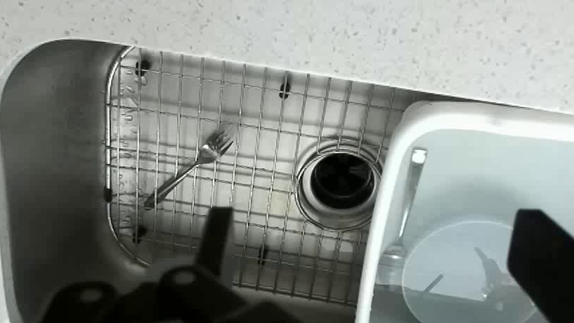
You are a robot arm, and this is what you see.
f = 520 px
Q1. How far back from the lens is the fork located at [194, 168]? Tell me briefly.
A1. I'd say 68.6 cm.

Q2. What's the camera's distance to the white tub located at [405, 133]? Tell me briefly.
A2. I'd estimate 43.1 cm.

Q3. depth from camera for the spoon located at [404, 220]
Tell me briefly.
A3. The spoon located at [404, 220] sits about 59.5 cm away.

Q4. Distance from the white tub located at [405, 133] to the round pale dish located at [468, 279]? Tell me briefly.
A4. Straight line: 27.6 cm.

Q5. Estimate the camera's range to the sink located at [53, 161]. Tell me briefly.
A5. Depth: 59.4 cm.

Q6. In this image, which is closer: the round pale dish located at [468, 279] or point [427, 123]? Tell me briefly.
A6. Point [427, 123] is closest.

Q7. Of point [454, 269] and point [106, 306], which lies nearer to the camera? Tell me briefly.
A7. Point [106, 306] sits closer.

